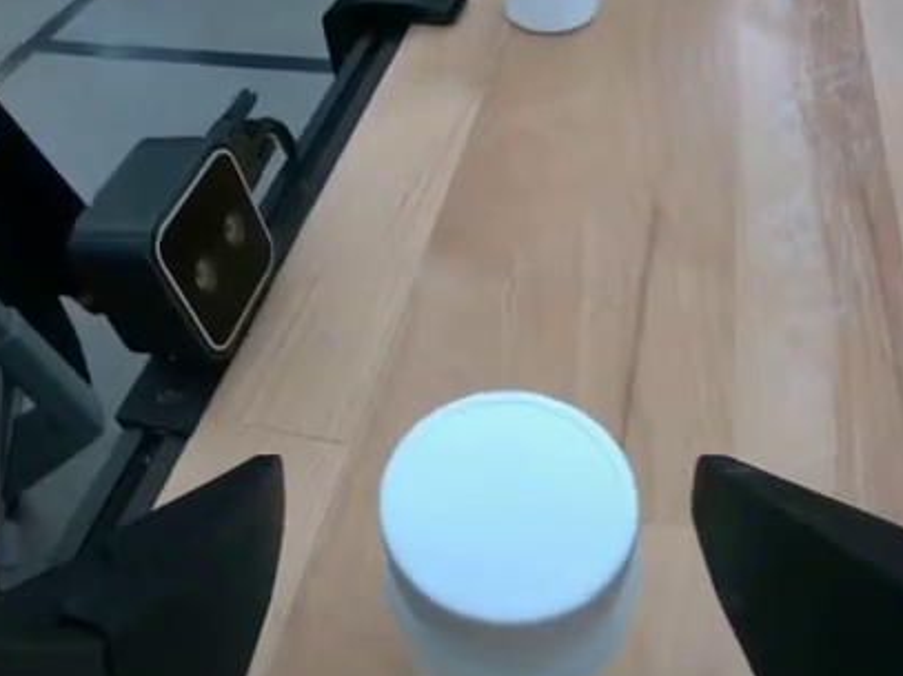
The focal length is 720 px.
Q: fingers to the white cap at pixel [509, 504] how far
Use mm.
A: 11mm
